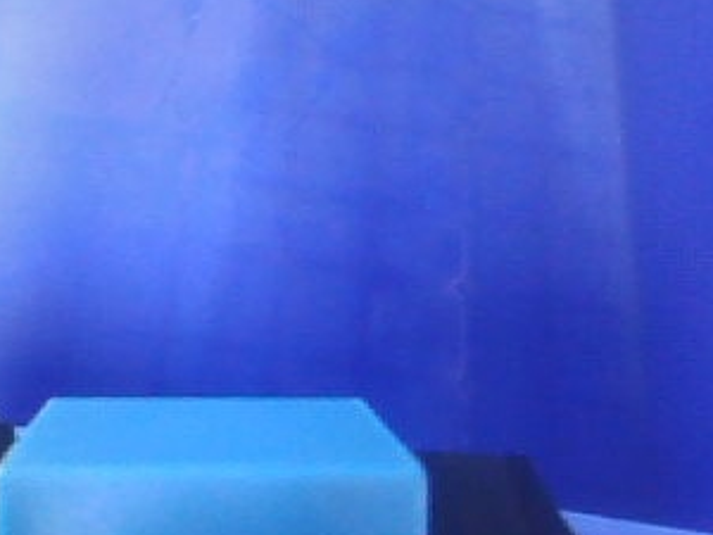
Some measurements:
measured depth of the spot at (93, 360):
13.9 in.
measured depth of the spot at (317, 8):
17.4 in.
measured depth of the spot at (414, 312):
15.3 in.
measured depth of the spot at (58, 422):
4.1 in.
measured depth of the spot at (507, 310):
15.7 in.
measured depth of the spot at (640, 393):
15.5 in.
